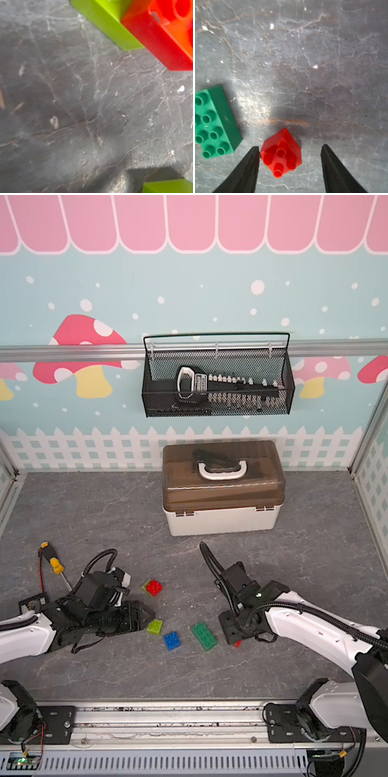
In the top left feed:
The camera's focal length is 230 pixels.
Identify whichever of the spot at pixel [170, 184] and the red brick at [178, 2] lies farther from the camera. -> spot at pixel [170, 184]
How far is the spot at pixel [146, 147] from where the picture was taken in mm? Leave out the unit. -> 120
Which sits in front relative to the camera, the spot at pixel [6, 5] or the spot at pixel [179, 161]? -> spot at pixel [6, 5]
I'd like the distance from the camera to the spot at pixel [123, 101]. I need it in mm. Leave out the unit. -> 113
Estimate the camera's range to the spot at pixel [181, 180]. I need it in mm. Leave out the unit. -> 126
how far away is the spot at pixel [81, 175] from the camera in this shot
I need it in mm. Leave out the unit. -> 107
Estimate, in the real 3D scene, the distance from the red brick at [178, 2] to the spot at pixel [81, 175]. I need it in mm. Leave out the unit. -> 79
